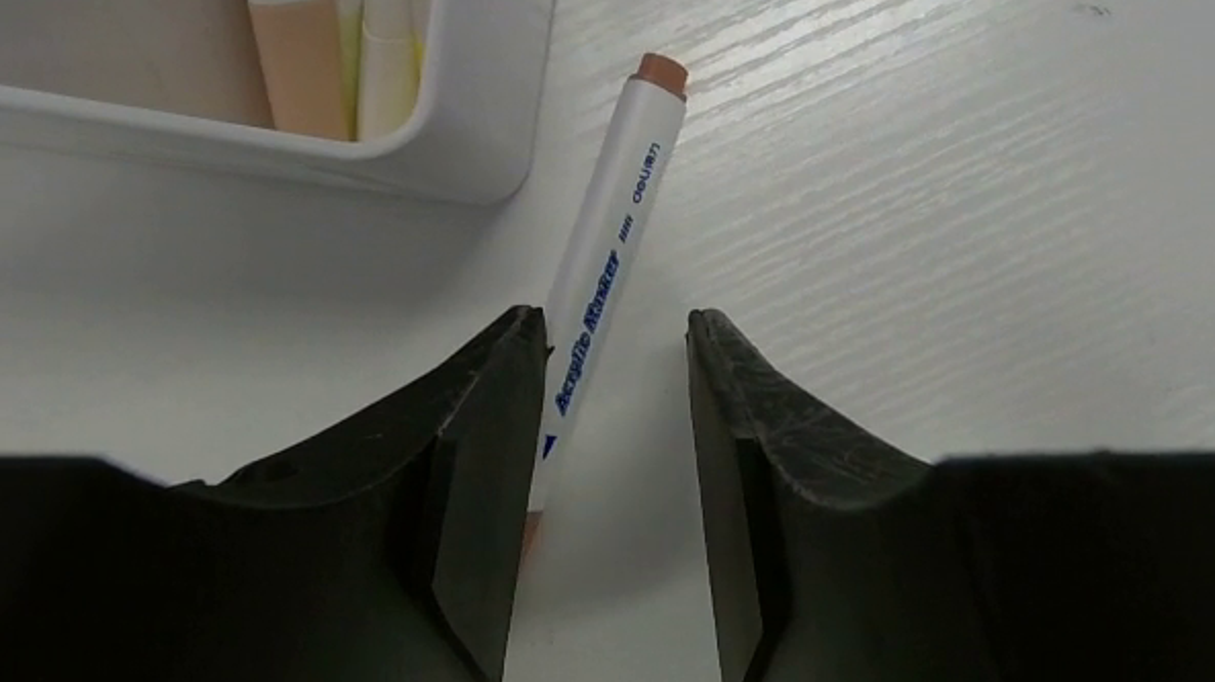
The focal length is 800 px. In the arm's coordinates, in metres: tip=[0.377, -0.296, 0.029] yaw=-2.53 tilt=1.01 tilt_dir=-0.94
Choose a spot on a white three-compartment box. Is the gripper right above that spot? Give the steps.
White three-compartment box: at (464, 146)
Going straight down, the gripper lands at: (614, 322)
Offset right in the picture ≈ -0.018 m
Offset up in the picture ≈ 0.025 m
Picture right, in the arm's axes = (cos(yaw), sin(yaw)) = (cos(-2.53), sin(-2.53)) = (-0.819, -0.574)
Picture up, in the arm's axes = (-sin(yaw), cos(yaw)) = (0.574, -0.819)
Move = offset right * picture right + offset up * picture up = -0.018 * (-0.819, -0.574) + 0.025 * (0.574, -0.819) = (0.029, -0.010) m
New position = tip + move = (0.377, -0.296) + (0.029, -0.010) = (0.406, -0.306) m
Length of the move = sqrt(0.029^2 + (-0.010)^2) = 0.031 m
Lined up (within 0.02 m)? 0.031 >= 0.02, so no
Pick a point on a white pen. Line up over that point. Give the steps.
White pen: at (642, 132)
Going straight down, the gripper lands at: (614, 322)
Offset right in the picture ≈ 0.005 m
Offset up in the picture ≈ 0.039 m
Picture right, in the arm's axes = (cos(yaw), sin(yaw)) = (cos(-2.53), sin(-2.53)) = (-0.819, -0.574)
Picture up, in the arm's axes = (-sin(yaw), cos(yaw)) = (0.574, -0.819)
Move = offset right * picture right + offset up * picture up = 0.005 * (-0.819, -0.574) + 0.039 * (0.574, -0.819) = (0.018, -0.035) m
New position = tip + move = (0.377, -0.296) + (0.018, -0.035) = (0.395, -0.331) m
Length of the move = sqrt(0.018^2 + (-0.035)^2) = 0.039 m
Already lined up (within 0.02 m)? 0.039 >= 0.02, so no
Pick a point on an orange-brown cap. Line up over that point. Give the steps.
Orange-brown cap: at (660, 70)
Going straight down, the gripper lands at: (614, 322)
Offset right in the picture ≈ 0.010 m
Offset up in the picture ≈ 0.051 m
Picture right, in the arm's axes = (cos(yaw), sin(yaw)) = (cos(-2.53), sin(-2.53)) = (-0.819, -0.574)
Picture up, in the arm's axes = (-sin(yaw), cos(yaw)) = (0.574, -0.819)
Move = offset right * picture right + offset up * picture up = 0.010 * (-0.819, -0.574) + 0.051 * (0.574, -0.819) = (0.021, -0.048) m
New position = tip + move = (0.377, -0.296) + (0.021, -0.048) = (0.398, -0.344) m
Length of the move = sqrt(0.021^2 + (-0.048)^2) = 0.052 m
Already lined up (within 0.02 m)? 0.052 >= 0.02, so no
